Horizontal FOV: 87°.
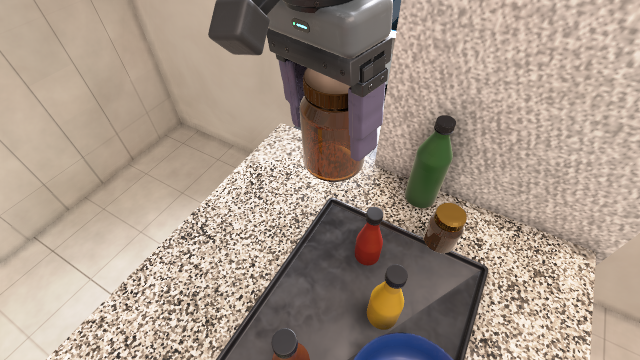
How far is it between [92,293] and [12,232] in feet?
1.767

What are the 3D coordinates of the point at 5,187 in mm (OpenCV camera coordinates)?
(-1447, 34, 1549)

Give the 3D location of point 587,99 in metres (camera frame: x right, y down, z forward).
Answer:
(0.393, -0.118, 0.495)

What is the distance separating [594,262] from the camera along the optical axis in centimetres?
65.3

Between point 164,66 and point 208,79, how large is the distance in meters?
0.350

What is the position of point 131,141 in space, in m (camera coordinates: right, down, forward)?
(-1.142, -0.233, 2.040)

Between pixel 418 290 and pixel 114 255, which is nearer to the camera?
pixel 418 290

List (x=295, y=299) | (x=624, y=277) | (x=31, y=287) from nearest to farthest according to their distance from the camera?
(x=295, y=299)
(x=624, y=277)
(x=31, y=287)

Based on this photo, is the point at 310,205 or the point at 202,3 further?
the point at 202,3

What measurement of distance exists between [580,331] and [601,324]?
3.955 ft

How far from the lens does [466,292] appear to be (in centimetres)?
60.6

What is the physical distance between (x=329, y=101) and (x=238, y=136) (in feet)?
6.147

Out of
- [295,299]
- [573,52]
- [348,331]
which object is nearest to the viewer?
[573,52]

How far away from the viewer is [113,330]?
1.907 feet

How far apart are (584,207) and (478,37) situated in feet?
1.228

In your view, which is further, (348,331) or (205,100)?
(205,100)

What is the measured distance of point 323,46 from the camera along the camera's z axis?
9.52 inches

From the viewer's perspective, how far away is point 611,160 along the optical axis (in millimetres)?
536

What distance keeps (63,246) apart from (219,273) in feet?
5.070

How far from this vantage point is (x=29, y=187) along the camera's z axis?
1.638m

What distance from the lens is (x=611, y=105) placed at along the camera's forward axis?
48.5 centimetres

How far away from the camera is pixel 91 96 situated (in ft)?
5.681

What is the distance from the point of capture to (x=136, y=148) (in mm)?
2090
